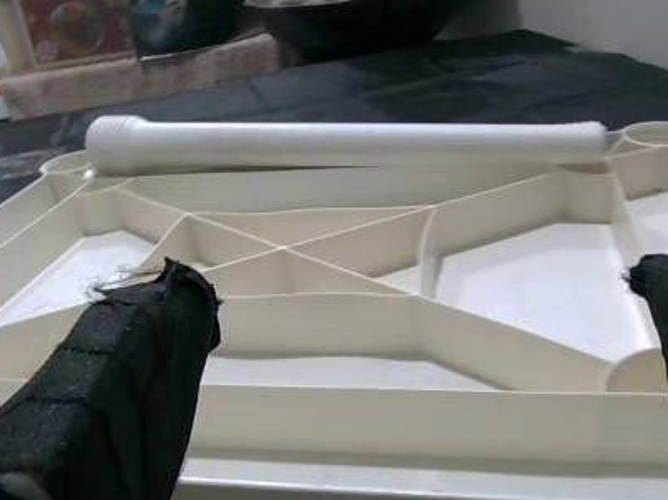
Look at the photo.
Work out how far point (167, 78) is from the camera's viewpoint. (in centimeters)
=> 115.7 centimeters.
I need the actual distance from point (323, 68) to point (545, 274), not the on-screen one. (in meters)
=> 0.611 meters.
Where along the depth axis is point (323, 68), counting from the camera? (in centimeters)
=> 88.2 centimeters.
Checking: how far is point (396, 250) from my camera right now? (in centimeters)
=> 36.5 centimeters.
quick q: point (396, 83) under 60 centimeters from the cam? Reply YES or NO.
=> NO.
